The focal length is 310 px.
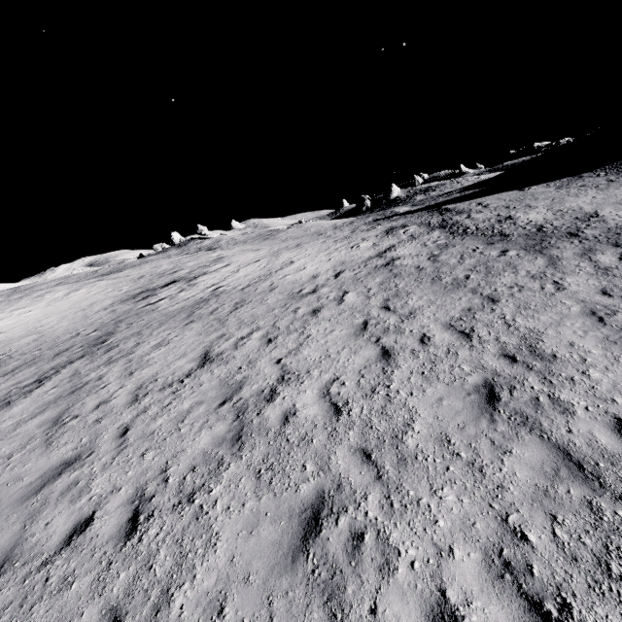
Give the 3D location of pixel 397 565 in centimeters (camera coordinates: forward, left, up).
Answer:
(397, -111, -324)

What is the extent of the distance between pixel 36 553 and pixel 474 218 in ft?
75.2

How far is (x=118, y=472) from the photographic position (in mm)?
6375

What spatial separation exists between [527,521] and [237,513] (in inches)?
165

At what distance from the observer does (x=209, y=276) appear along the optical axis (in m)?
20.6

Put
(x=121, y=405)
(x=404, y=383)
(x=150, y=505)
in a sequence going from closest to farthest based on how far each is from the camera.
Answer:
(x=150, y=505), (x=404, y=383), (x=121, y=405)

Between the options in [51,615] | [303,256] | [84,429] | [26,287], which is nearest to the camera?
[51,615]

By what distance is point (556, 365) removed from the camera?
6.52m

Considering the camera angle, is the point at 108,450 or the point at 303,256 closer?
the point at 108,450

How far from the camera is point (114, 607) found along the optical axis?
4199 mm

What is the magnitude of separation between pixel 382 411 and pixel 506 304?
555cm

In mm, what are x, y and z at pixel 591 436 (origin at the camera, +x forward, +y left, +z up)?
(4965, -4476, -2009)

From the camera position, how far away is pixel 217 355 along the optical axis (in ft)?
33.1

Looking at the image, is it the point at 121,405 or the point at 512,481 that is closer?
the point at 512,481

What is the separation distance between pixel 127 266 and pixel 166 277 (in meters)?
15.0

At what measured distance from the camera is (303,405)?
23.1ft

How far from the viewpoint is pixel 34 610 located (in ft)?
14.3

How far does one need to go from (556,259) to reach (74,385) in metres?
17.2

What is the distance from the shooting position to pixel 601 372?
20.0ft

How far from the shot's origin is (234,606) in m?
3.93

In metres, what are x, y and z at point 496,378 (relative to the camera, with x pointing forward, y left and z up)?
(6.56, -3.90, -1.42)

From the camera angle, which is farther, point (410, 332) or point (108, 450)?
point (410, 332)

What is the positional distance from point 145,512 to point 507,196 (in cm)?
2769
